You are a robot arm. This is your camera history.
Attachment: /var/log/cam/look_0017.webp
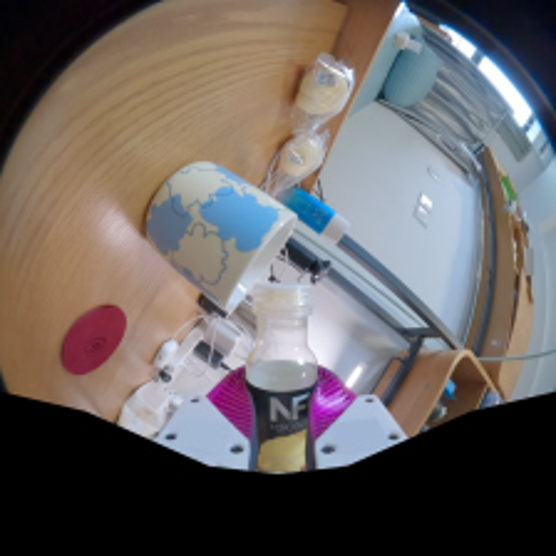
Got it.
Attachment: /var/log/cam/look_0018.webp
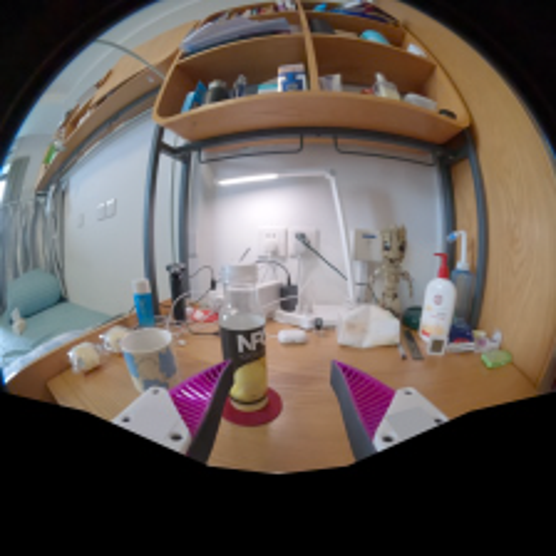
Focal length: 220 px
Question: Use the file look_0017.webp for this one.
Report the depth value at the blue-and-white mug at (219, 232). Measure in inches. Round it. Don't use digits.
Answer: Four inches.

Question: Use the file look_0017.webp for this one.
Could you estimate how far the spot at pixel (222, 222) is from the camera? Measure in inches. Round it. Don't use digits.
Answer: Four inches.

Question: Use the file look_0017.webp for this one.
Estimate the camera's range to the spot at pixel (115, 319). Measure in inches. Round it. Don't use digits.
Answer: Six inches.

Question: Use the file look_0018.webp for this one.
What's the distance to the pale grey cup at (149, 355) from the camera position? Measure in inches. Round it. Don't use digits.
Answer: Nine inches.

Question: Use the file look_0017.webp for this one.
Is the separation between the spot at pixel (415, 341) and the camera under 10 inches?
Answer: No.

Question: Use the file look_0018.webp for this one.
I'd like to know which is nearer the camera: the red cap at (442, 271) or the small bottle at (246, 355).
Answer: The small bottle.

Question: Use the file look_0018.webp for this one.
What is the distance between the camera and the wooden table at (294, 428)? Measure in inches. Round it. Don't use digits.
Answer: Eight inches.

